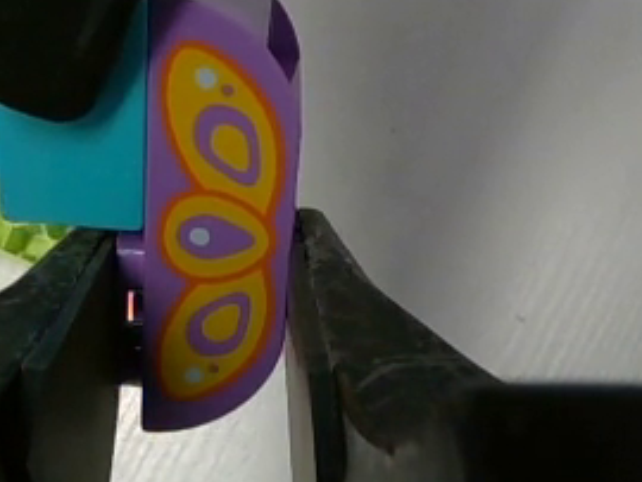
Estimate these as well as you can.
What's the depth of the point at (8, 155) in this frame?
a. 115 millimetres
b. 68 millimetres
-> a
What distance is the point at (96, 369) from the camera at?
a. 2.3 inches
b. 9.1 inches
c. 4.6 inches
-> c
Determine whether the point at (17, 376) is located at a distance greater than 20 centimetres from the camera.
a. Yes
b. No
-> b
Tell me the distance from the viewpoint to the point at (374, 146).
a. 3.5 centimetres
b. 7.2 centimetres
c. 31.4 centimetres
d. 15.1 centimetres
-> c
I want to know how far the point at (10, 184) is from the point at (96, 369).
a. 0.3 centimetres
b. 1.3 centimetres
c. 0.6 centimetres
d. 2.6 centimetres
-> d
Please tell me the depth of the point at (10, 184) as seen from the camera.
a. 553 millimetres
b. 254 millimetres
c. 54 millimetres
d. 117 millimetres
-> d
